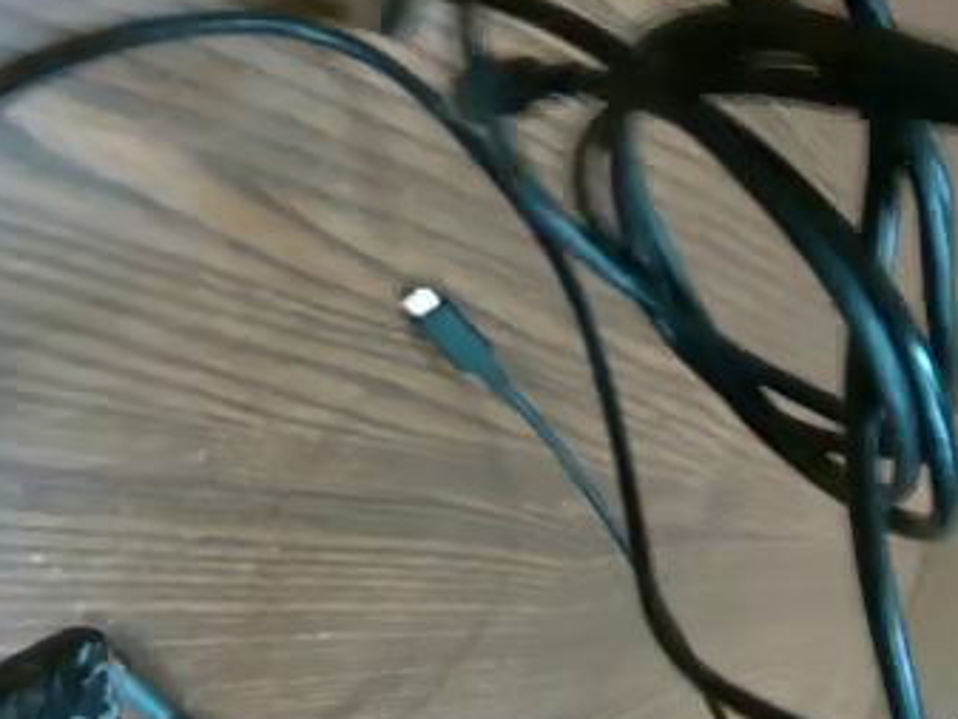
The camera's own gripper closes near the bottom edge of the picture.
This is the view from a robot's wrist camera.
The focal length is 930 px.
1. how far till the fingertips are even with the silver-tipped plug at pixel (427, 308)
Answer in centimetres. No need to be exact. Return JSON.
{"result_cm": 18}
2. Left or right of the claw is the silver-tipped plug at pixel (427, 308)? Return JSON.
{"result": "left"}
